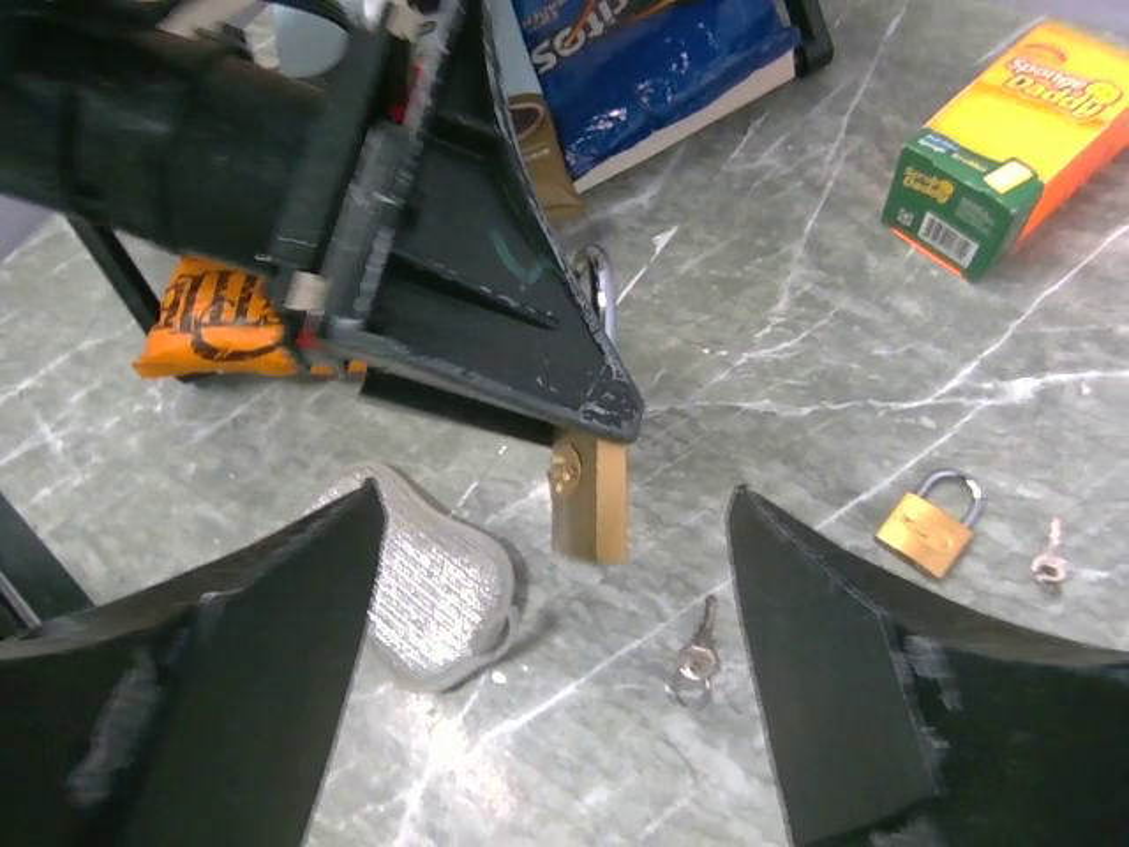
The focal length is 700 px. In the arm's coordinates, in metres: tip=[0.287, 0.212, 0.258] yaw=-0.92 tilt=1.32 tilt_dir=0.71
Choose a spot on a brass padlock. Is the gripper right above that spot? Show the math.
Brass padlock: at (919, 530)
Spot straight below the gripper: (603, 565)
Error right in the picture ≈ 0.130 m
Error up in the picture ≈ 0.054 m
Picture right, in the arm's axes = (cos(yaw), sin(yaw)) = (cos(-0.92), sin(-0.92)) = (0.606, -0.796)
Picture up, in the arm's axes = (-sin(yaw), cos(yaw)) = (0.796, 0.606)
Move = error right × picture right + error up × picture up = 0.130 × (0.606, -0.796) + 0.054 × (0.796, 0.606) = (0.122, -0.071) m
Goal = tip + move = (0.287, 0.212) + (0.122, -0.071) = (0.409, 0.141) m
Length of the move = √(0.122² + (-0.071)²) = 0.141 m
Lined up (within 0.02 m)? 0.141 ≥ 0.02, so no
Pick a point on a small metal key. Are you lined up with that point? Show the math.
Small metal key: at (695, 669)
Spot straight below the gripper: (603, 565)
Error right in the picture ≈ 0.012 m
Error up in the picture ≈ -0.011 m
Picture right, in the arm's axes = (cos(yaw), sin(yaw)) = (cos(-0.92), sin(-0.92)) = (0.606, -0.796)
Picture up, in the arm's axes = (-sin(yaw), cos(yaw)) = (0.796, 0.606)
Move = error right × picture right + error up × picture up = 0.012 × (0.606, -0.796) + (-0.011) × (0.796, 0.606) = (-0.001, -0.016) m
Goal = tip + move = (0.287, 0.212) + (-0.001, -0.016) = (0.286, 0.196) m
Length of the move = √((-0.001)² + (-0.016)²) = 0.016 m
Lined up (within 0.02 m)? 0.016 < 0.02, so yes
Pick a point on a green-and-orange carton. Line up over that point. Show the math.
Green-and-orange carton: at (1016, 142)
Spot straight below the gripper: (603, 565)
Error right in the picture ≈ 0.204 m
Error up in the picture ≈ 0.246 m
Picture right, in the arm's axes = (cos(yaw), sin(yaw)) = (cos(-0.92), sin(-0.92)) = (0.606, -0.796)
Picture up, in the arm's axes = (-sin(yaw), cos(yaw)) = (0.796, 0.606)
Move = error right × picture right + error up × picture up = 0.204 × (0.606, -0.796) + 0.246 × (0.796, 0.606) = (0.319, -0.013) m
Goal = tip + move = (0.287, 0.212) + (0.319, -0.013) = (0.606, 0.199) m
Length of the move = √(0.319² + (-0.013)²) = 0.319 m
Lined up before the move (within 0.02 m)? 0.319 ≥ 0.02, so no
